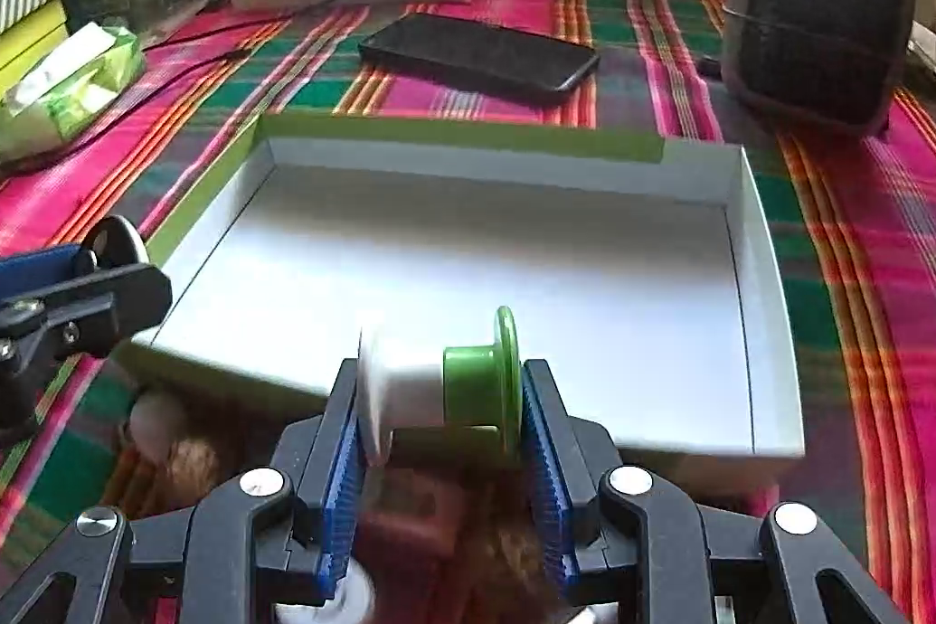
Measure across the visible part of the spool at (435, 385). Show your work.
Physical size ≈ 3.0 cm
Endpoints: (358, 392), (521, 379)
Size in pixels = √((521 − 358)² + (392 − 379)²) = 164 px
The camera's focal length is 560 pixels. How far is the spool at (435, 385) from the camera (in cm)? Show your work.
Depth = focal length × physical size / size in pixels = 560 × 3.0 / 164 = 10.2 cm
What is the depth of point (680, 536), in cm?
6.3
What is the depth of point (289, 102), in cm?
35.1
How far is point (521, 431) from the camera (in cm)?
9.9
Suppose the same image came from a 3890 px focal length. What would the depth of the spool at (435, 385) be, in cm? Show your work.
Depth = focal length × physical size / size in pixels = 3890 × 3.0 / 164 = 71.2 cm
